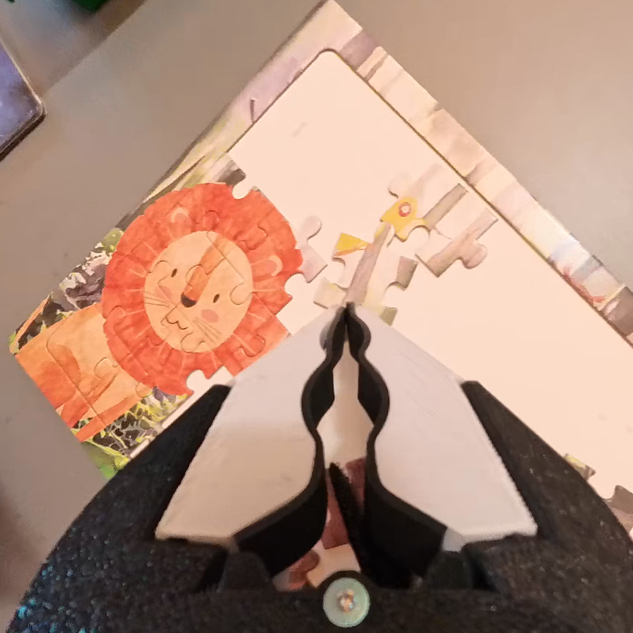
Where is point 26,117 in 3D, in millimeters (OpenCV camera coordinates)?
(-135, -92, 213)

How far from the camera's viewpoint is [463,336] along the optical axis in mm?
151

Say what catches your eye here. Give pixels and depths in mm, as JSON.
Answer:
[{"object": "finished orange lion", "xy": [196, 284], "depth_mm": 185}, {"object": "puzzle tray", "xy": [519, 336], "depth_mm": 145}]

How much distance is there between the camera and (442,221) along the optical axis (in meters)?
0.157

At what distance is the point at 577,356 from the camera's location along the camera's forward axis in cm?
13.8

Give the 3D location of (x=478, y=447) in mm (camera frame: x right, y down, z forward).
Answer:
(32, 26, 74)

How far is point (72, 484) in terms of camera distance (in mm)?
193

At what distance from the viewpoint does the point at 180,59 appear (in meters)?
0.197

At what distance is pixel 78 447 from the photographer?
19.4 cm

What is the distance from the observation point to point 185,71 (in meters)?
0.196

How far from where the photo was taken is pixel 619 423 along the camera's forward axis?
0.432 ft
